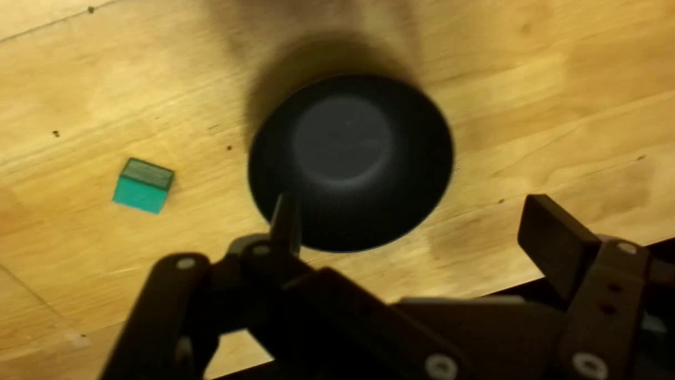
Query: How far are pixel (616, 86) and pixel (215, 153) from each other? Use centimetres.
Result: 39.1 cm.
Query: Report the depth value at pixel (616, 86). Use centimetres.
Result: 39.5 cm.
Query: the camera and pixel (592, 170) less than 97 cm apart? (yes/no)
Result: Yes.
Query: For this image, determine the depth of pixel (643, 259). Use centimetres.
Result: 11.1 cm.
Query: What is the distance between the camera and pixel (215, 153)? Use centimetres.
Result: 38.0 cm.
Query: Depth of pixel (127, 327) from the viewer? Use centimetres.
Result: 8.5 cm.
